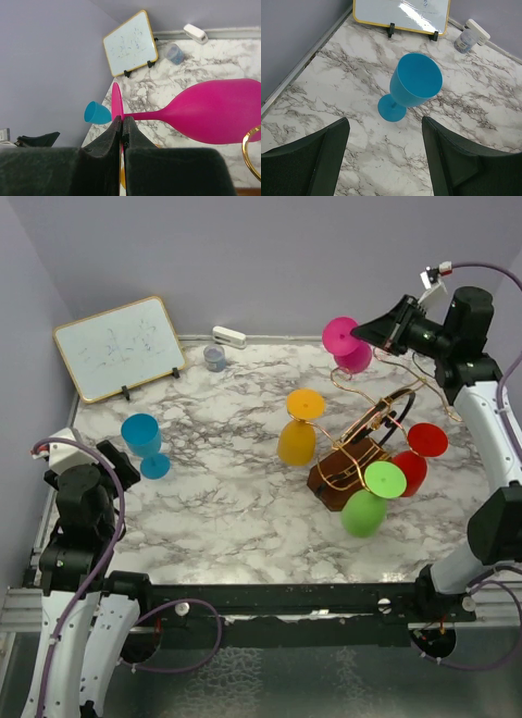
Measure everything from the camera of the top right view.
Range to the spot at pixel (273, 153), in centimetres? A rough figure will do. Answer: 7 centimeters.
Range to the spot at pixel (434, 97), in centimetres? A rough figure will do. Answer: 45 centimeters.
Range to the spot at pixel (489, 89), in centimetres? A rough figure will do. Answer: 52 centimeters.
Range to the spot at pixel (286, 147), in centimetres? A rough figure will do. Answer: 8 centimeters.
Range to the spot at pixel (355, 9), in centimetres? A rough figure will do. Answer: 44 centimeters.
